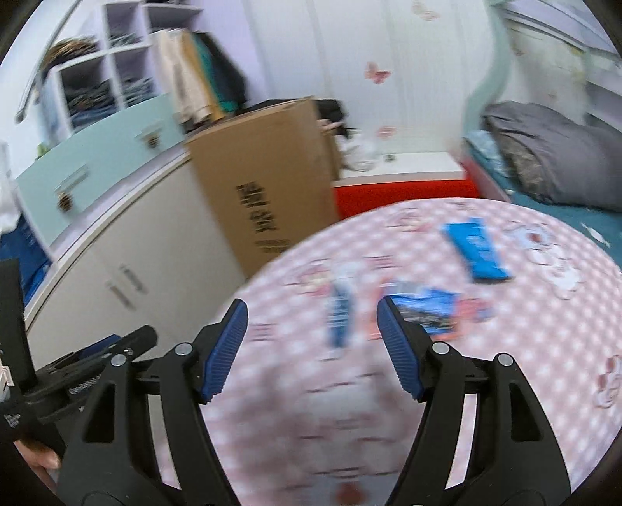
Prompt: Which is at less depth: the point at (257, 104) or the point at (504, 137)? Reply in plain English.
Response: The closer one is the point at (504, 137).

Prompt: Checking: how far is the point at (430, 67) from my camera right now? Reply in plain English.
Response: Depth: 91.9 cm.

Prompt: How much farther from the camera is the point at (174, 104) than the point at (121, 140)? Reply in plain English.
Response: By about 19.2 cm.

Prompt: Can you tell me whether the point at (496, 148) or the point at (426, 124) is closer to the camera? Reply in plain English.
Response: The point at (496, 148) is the nearer one.

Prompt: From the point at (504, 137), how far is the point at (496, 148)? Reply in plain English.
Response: Best guess: 12.1 cm.

